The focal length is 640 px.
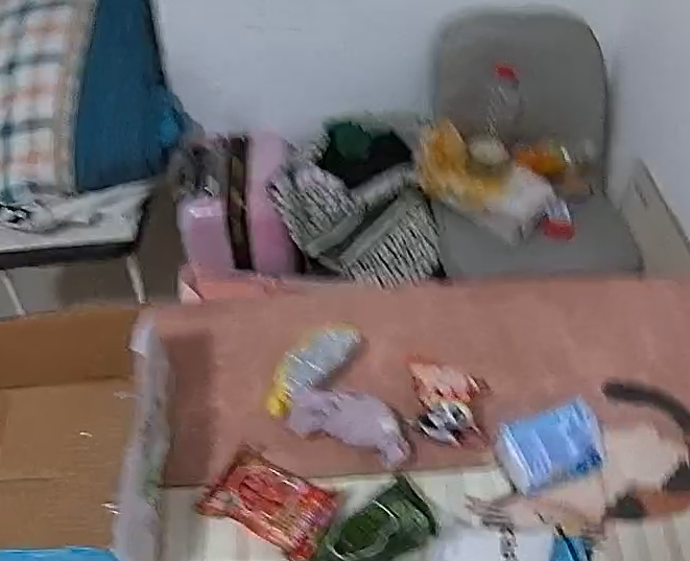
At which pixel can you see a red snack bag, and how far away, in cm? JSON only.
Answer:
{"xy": [266, 507], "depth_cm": 52.7}

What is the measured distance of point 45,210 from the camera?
1.228 metres

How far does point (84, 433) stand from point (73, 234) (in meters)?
0.759

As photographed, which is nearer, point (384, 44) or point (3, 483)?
point (3, 483)

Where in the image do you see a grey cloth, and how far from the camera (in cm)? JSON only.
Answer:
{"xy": [350, 418], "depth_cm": 55.8}

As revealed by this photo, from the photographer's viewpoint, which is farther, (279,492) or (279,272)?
(279,272)

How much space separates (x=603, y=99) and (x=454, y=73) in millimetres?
310

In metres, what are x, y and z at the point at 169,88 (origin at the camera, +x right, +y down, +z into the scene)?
(-0.373, -0.418, 1.306)

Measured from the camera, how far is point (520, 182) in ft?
3.822

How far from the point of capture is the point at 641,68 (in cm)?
113.0

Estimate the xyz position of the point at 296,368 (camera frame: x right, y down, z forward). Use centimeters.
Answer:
(-4.5, 8.1, 59.9)

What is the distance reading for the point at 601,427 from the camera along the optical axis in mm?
575

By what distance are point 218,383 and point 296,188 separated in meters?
0.674

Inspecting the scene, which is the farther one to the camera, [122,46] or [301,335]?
[122,46]

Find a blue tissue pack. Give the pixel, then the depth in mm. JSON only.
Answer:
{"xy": [553, 444], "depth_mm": 528}

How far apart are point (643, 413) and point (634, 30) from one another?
0.887m

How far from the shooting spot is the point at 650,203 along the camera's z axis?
1126mm

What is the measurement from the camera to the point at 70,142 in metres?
1.203

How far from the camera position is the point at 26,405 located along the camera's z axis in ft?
2.016

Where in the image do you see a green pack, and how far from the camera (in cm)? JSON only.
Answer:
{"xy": [371, 543], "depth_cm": 48.4}

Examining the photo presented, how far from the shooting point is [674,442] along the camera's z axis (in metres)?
0.559
